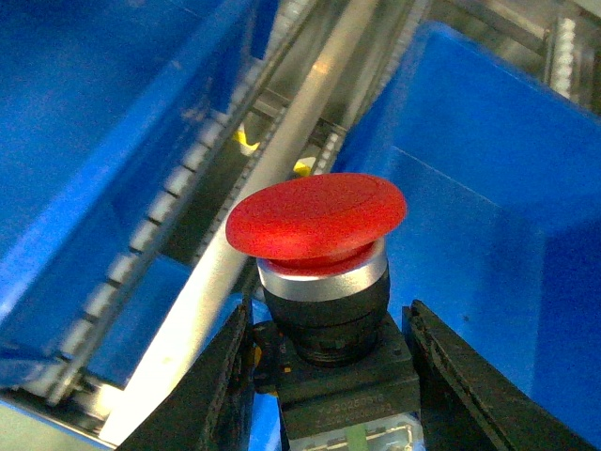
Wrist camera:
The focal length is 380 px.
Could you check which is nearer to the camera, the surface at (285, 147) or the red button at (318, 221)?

the red button at (318, 221)

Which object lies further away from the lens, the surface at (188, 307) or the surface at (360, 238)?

the surface at (188, 307)

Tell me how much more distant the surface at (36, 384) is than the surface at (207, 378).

approximately 21.5 centimeters

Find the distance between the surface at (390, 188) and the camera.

approximately 8.1 centimeters

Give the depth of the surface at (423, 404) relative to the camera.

approximately 8.4 centimeters

